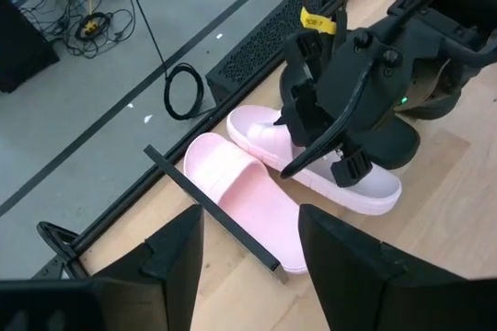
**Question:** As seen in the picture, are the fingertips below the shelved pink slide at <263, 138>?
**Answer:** Yes.

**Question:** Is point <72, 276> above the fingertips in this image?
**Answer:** No.

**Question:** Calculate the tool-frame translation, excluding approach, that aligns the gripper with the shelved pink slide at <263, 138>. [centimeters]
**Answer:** It's 3.9 cm right and 4.8 cm down.

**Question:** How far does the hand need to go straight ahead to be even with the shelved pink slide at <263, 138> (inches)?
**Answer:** Looks like 12.4 in.

